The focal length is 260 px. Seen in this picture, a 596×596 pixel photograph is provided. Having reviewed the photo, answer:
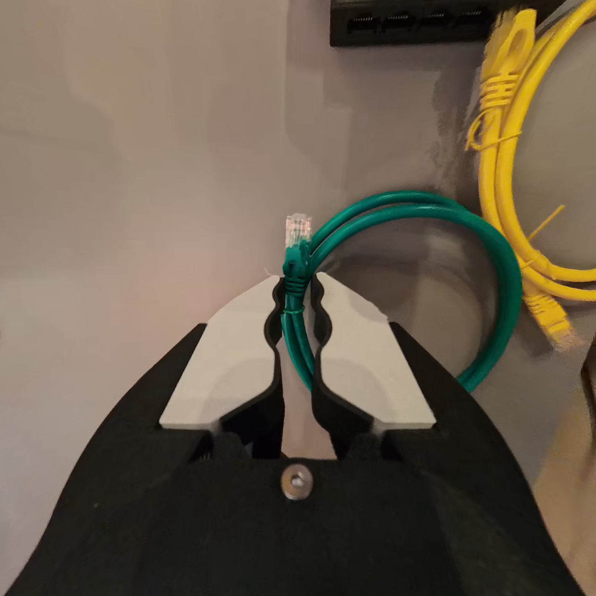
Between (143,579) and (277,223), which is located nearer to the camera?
(143,579)

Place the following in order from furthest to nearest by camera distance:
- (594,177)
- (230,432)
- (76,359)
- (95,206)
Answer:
1. (76,359)
2. (95,206)
3. (594,177)
4. (230,432)

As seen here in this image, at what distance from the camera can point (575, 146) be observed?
0.127 metres

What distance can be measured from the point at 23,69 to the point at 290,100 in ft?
0.473

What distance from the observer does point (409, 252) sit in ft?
0.497

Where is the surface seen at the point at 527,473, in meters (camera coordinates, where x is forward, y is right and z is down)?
(0.191, 0.167, 0.127)

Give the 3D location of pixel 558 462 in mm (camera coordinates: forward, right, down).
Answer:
(213, 212, 133)

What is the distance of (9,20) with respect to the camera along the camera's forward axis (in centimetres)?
13.4

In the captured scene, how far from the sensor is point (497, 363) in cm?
16.7

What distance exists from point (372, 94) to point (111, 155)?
0.146 meters

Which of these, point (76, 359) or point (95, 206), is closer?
point (95, 206)

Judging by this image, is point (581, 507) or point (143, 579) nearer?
point (143, 579)

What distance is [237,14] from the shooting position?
0.125 meters

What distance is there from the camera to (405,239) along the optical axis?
5.88 inches

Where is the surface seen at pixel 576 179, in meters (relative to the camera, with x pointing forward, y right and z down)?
(0.132, 0.140, -0.060)

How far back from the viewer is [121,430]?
0.061 metres

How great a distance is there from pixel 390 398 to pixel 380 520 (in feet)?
0.092

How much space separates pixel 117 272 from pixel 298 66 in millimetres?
159

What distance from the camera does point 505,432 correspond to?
182 mm

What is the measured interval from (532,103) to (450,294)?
97mm

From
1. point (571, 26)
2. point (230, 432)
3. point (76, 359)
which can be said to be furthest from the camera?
point (76, 359)

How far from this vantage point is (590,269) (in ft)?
0.442

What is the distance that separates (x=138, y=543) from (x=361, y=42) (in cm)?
18.1
